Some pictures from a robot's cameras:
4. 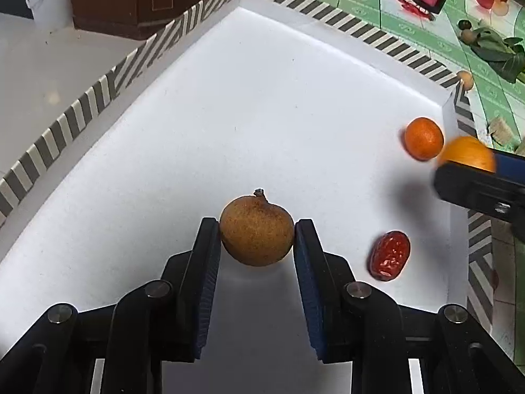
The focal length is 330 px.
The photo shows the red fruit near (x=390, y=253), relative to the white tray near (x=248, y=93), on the right.
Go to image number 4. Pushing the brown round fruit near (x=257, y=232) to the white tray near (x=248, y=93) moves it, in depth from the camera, farther
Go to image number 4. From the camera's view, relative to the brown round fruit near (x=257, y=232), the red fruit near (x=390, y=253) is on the right.
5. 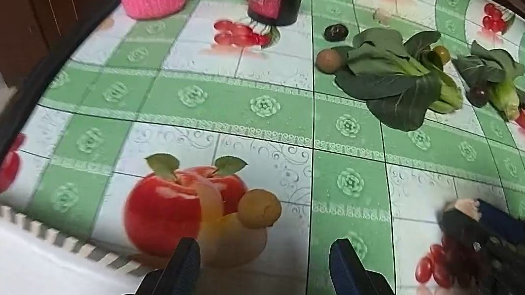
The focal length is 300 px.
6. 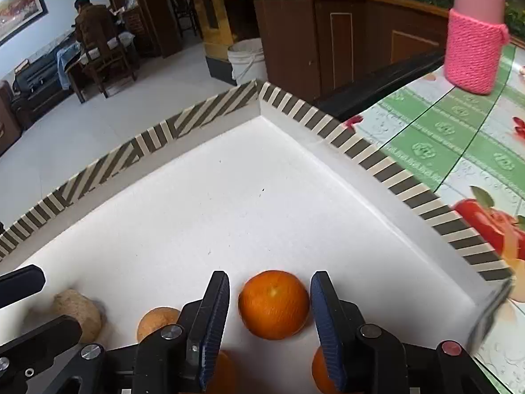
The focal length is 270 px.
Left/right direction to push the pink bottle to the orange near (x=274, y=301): left.
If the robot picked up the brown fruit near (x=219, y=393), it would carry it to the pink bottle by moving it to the right in the frame.
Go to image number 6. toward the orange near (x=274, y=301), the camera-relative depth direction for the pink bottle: closer
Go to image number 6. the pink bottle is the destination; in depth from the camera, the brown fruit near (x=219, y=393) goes farther
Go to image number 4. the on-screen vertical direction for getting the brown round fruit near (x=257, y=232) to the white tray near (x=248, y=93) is up
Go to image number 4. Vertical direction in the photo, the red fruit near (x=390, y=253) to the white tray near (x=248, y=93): up.
